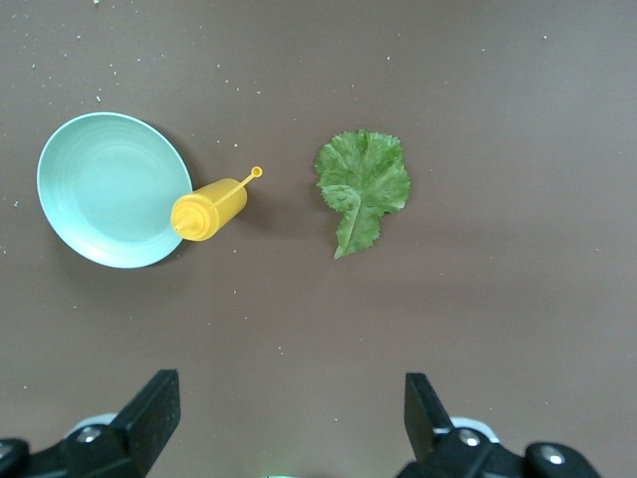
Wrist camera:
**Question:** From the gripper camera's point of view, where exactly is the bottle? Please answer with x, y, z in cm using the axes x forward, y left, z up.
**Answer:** (36.9, 10.5, 3.1)

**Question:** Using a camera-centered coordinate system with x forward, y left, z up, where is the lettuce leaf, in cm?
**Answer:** (49.3, -5.3, 6.9)

